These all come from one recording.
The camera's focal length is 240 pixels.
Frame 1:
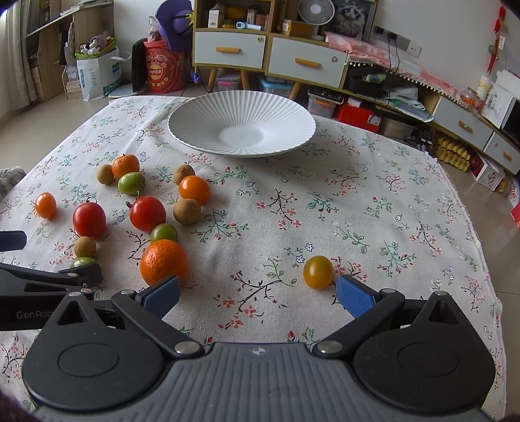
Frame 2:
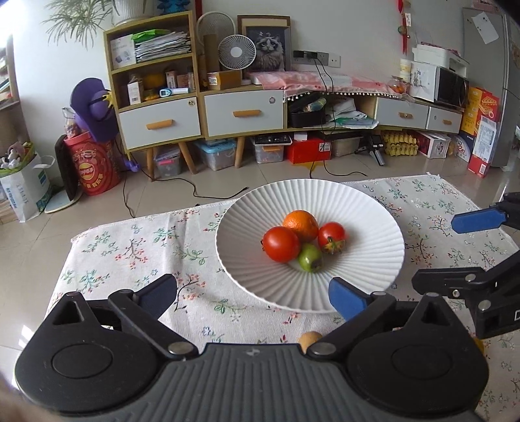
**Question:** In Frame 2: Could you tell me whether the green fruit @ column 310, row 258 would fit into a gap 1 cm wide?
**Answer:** no

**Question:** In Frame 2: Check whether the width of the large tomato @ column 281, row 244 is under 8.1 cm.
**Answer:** yes

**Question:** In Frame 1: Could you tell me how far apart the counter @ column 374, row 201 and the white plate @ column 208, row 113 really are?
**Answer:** I get 28.6 cm.

